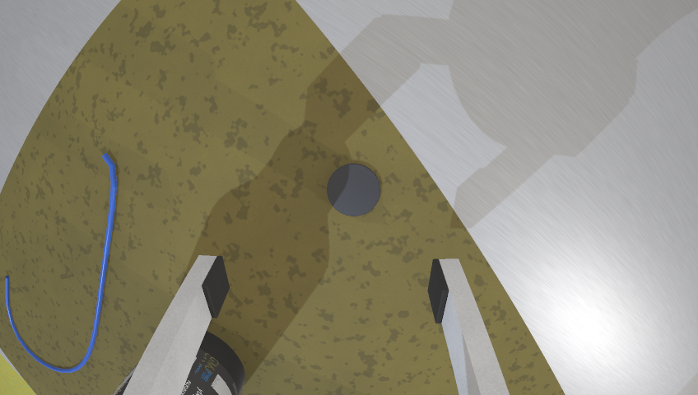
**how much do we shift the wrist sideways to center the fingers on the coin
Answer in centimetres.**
1.0 cm to the right.

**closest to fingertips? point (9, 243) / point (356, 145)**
Closer one's point (356, 145).

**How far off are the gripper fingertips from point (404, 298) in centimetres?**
Around 4.9 cm, I'd say.

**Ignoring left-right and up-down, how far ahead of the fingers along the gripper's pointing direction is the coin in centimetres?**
Something like 3.1 cm.

